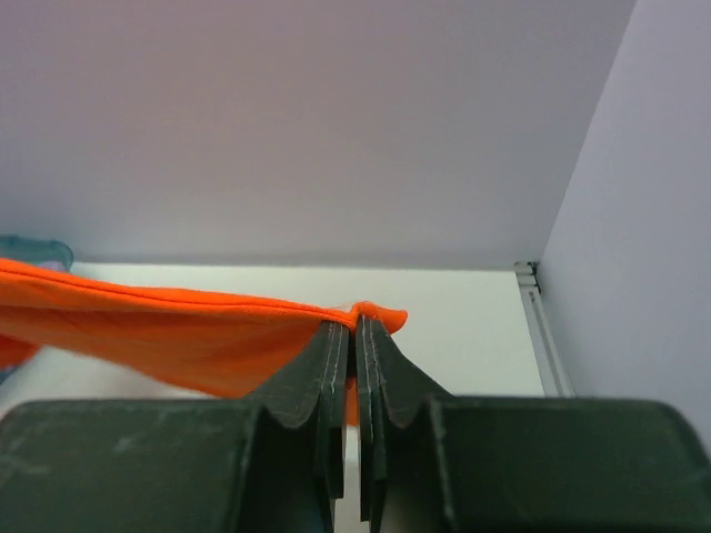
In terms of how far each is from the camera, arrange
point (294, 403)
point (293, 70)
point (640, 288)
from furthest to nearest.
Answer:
1. point (293, 70)
2. point (640, 288)
3. point (294, 403)

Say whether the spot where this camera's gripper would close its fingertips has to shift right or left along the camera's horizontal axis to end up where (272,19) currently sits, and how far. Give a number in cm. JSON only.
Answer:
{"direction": "left", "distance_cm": 10.3}

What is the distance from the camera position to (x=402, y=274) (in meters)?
0.873

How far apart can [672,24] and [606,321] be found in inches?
14.82

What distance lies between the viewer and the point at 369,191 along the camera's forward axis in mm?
775

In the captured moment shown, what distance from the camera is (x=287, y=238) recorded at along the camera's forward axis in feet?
2.844

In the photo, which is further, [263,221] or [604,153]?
[263,221]

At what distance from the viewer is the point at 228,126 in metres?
0.687

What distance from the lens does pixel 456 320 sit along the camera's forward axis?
0.791 meters

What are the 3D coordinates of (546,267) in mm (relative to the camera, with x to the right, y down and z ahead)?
(376, 4, 850)

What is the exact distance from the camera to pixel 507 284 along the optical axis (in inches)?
33.21

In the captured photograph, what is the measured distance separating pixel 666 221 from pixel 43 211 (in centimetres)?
101.9

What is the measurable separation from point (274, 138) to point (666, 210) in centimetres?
54.3

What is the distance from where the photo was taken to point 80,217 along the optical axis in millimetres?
847

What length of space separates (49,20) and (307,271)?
1.832 feet

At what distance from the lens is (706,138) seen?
42.9 centimetres

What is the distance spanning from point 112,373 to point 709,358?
2.719 ft

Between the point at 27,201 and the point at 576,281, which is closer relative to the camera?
the point at 576,281

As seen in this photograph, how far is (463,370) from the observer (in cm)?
71.9

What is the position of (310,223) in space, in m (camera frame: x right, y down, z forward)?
(-0.081, -0.079, 0.837)

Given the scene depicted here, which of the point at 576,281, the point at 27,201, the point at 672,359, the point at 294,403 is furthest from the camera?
the point at 27,201

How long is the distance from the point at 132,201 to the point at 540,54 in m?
0.722

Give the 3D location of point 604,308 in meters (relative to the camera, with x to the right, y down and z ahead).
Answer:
(0.365, 0.062, 0.629)

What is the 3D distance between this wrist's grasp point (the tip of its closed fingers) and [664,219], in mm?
501

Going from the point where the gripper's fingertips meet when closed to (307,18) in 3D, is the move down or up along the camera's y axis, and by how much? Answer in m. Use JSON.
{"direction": "up", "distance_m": 0.341}

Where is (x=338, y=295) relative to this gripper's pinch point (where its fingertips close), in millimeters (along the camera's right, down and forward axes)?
(-26, 41, 693)
